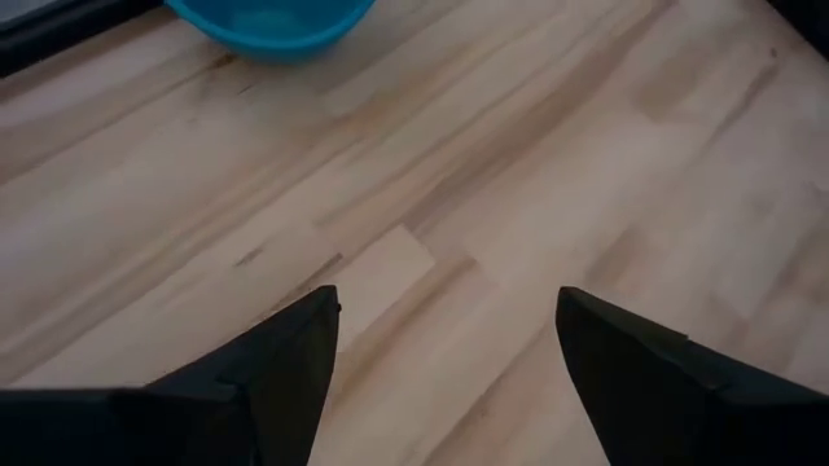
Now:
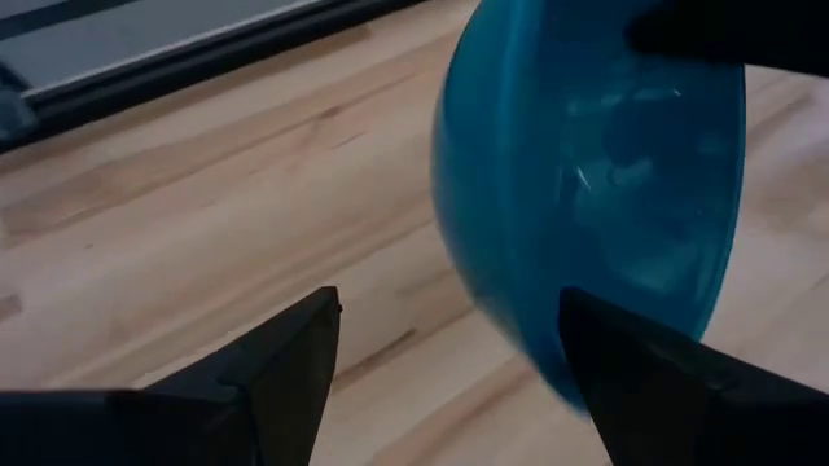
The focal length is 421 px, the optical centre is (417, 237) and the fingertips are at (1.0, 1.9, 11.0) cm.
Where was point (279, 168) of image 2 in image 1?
[180, 122]
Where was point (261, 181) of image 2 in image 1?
[163, 136]
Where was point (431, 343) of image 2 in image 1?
[358, 262]
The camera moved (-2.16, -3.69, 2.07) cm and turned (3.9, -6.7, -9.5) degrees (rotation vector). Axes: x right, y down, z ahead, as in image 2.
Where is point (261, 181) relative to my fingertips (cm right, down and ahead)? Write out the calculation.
Match in image 1: (163, 136)
Lens distortion: small
Corrected for the turn = (163, 136) rotated by (-3.9, 6.7, 9.5) degrees = (245, 137)
Shift in y = 137 - 181 = -44 px
Pixels from centre = 137 - 237 = -100 px
Depth = (focal length × move down - pixels from centre × move ahead) / shift = (421 × (-3.69) - (-100) × 2.07) / (-44) = (-1553.49 - (-207)) / (-44) = -1346.49 / (-44) = 30.6 cm
Right of the camera = (x - centre x) × depth / focal length = (261 - 417) × 30.6 / 421 = -11.3 cm
Down from the camera = (y - centre y) × depth / focal length = (181 - 237) × 30.6 / 421 = -4.1 cm
From the fingertips = (right, down, depth) - fingertips = (-11.3, -4.1, 30.6) - (1.0, 1.9, 11.0) = (-12.3, -6.0, 19.6) cm
If I closed now, would that point be between the fingertips? no
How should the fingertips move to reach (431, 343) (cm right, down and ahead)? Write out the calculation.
Match in image 1: (358, 262)
Lens distortion: small
Corrected for the turn = (358, 262) rotated by (-3.9, 6.7, 9.5) degrees = (402, 284)
Shift in y = 284 - 343 = -59 px
Pixels from centre = 284 - 237 = 47 px
Depth = (focal length × move down - pixels from centre × move ahead) / shift = (421 × (-3.69) - 47 × 2.07) / (-59) = (-1553.49 - 97.29) / (-59) = -1650.78 / (-59) = 28.0 cm
Right of the camera = (x - centre x) × depth / focal length = (431 - 417) × 28.0 / 421 = 0.9 cm
Down from the camera = (y - centre y) × depth / focal length = (343 - 237) × 28.0 / 421 = 7.0 cm
From the fingertips = (right, down, depth) - fingertips = (0.9, 7.0, 28.0) - (1.0, 1.9, 11.0) = (-0.1, 5.1, 17.0) cm
If I closed now, would that point be between the fingertips? no
